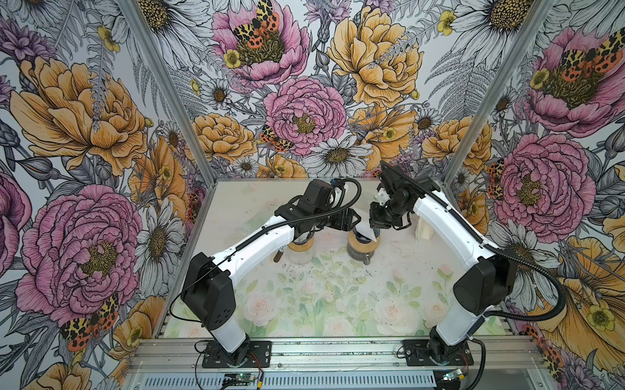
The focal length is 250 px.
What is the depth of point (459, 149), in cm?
113.1
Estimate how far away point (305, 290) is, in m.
0.886
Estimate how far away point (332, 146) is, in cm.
112.8
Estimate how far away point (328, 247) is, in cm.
99.0
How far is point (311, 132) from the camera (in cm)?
107.9
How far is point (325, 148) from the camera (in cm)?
113.8
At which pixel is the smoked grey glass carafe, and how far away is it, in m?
(357, 255), 0.940 m
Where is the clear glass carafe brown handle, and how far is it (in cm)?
(298, 257), 96.0 cm
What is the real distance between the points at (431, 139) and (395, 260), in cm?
56.5
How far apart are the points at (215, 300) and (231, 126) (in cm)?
81.5
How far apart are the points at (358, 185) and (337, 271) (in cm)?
42.7
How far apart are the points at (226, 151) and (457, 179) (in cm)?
111.1
